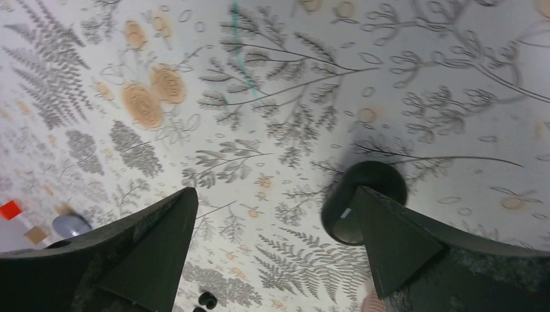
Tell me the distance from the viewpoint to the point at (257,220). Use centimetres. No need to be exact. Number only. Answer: 25
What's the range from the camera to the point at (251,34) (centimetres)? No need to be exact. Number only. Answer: 16
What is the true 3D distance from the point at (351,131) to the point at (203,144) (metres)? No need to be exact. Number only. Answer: 0.12
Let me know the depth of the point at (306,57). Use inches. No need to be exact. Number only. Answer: 6
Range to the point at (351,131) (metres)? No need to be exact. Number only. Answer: 0.16
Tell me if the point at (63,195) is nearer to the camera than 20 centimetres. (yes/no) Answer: No.
